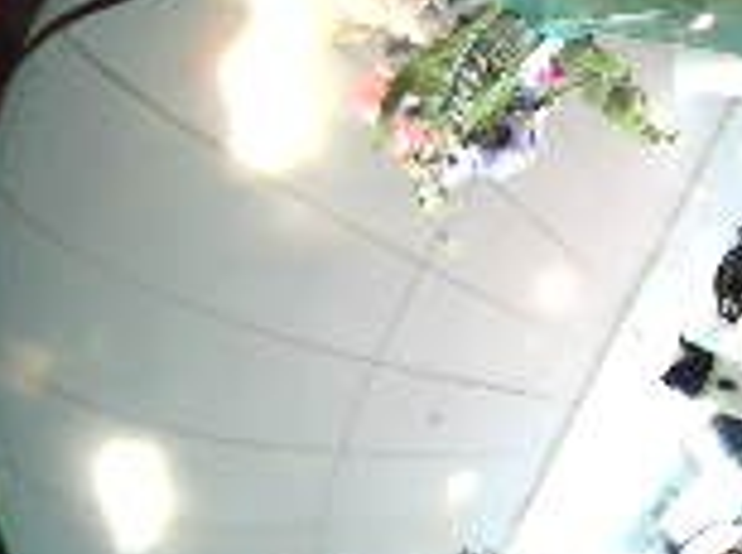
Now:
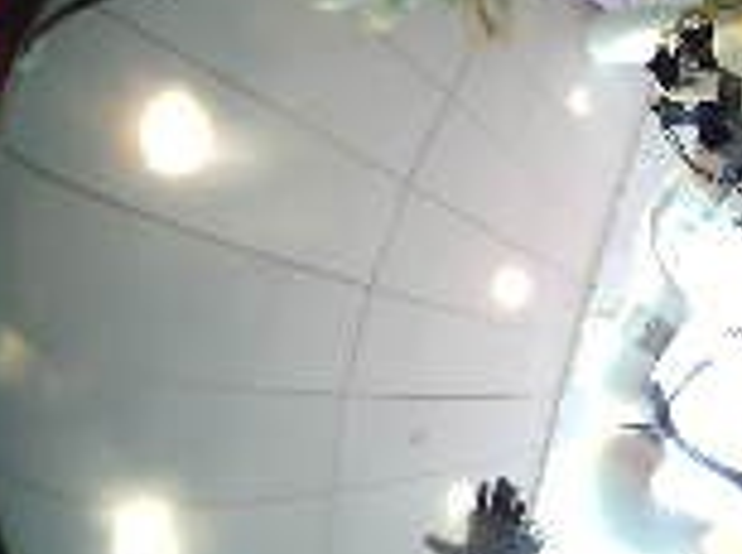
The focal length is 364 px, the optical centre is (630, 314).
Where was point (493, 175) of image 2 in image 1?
[557, 178]
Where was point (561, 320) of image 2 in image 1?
[594, 332]
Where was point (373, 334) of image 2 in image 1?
[415, 311]
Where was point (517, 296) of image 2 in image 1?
[559, 298]
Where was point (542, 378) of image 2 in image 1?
[566, 382]
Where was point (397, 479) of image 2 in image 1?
[408, 455]
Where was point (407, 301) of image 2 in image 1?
[453, 285]
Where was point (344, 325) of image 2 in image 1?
[389, 297]
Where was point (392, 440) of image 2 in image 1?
[412, 417]
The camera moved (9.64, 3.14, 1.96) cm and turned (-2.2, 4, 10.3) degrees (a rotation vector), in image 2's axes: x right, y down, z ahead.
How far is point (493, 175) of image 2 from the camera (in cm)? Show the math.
Same point in image 1: (557, 178)
Lens distortion: too large to triangulate
Depth ≈ 239.4 cm
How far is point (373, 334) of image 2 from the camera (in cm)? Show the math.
Same point in image 1: (415, 311)
Lens distortion: too large to triangulate
Depth ≈ 173.8 cm
